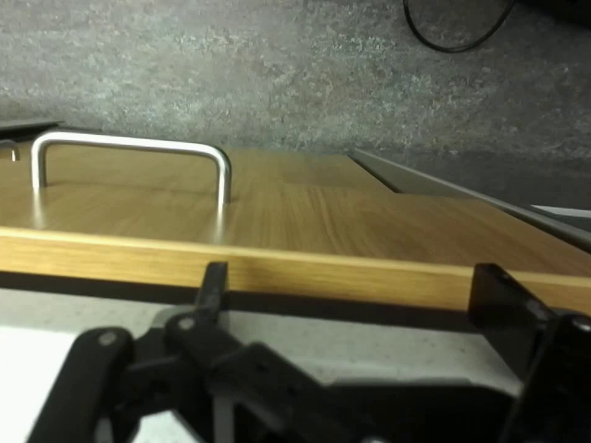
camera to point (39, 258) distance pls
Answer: Depth: 6.4 inches.
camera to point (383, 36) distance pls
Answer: Depth: 38.1 inches.
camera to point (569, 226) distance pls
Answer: Depth: 10.2 inches.
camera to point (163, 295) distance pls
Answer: Depth: 6.7 inches.
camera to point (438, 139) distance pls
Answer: Depth: 40.4 inches.
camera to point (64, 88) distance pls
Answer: Depth: 38.6 inches.
